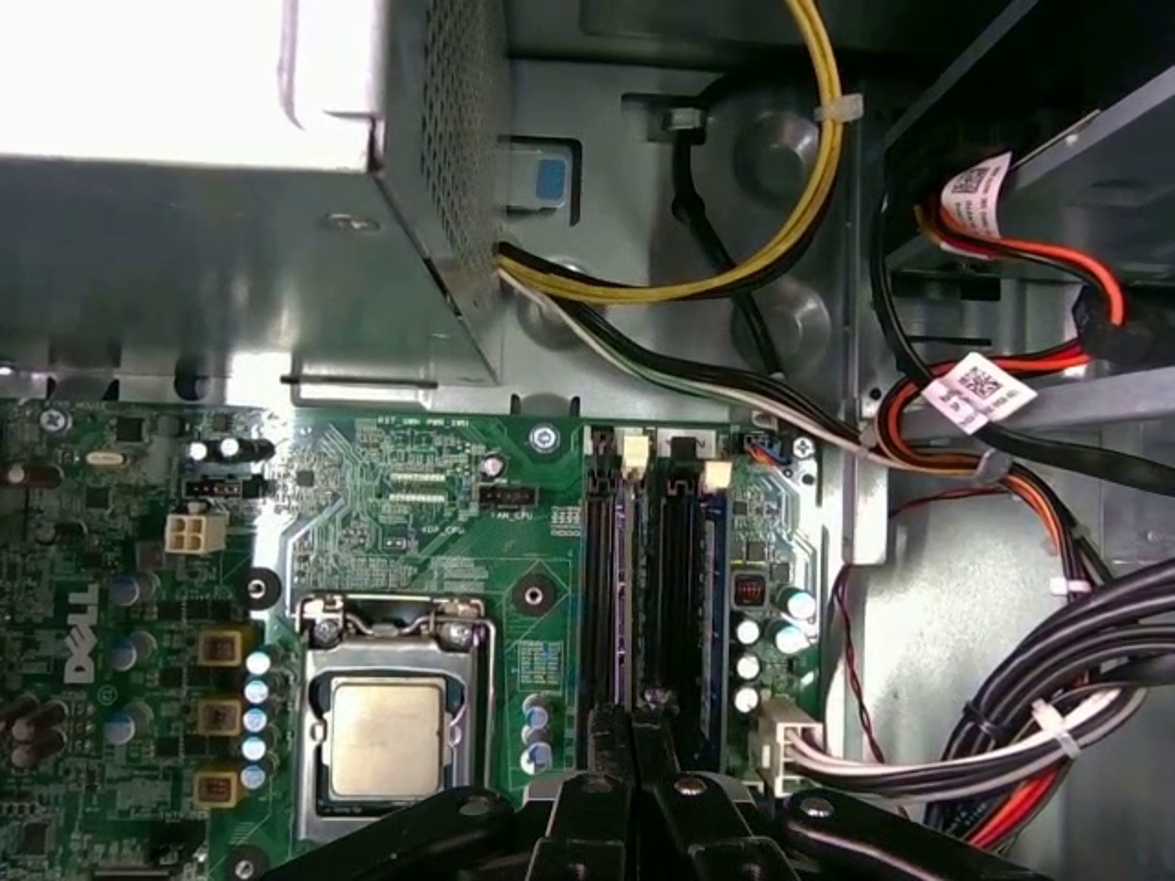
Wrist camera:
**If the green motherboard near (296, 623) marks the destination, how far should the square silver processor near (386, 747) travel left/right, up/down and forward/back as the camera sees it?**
2.4 centimeters to the left, then 3.3 centimeters up, then 0.1 centimeters forward.

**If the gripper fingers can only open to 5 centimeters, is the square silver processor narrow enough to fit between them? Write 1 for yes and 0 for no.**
1

